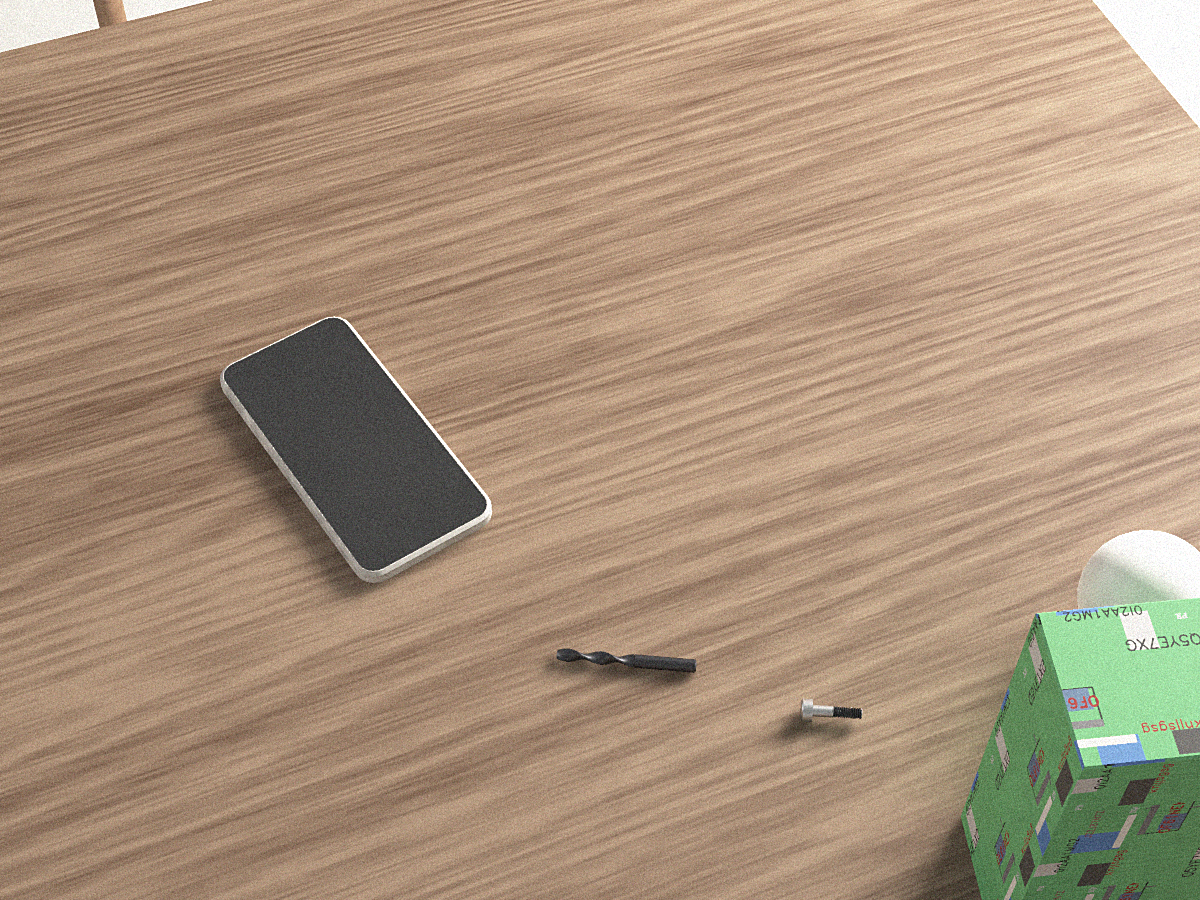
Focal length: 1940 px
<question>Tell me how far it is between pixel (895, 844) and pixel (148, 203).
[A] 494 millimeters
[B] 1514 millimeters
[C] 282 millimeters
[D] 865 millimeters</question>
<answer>A</answer>
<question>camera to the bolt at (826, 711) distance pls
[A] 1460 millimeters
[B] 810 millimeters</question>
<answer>B</answer>
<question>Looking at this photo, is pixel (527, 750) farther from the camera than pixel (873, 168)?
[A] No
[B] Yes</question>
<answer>A</answer>
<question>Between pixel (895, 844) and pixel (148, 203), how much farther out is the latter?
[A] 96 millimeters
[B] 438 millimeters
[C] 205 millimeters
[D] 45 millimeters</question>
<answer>C</answer>
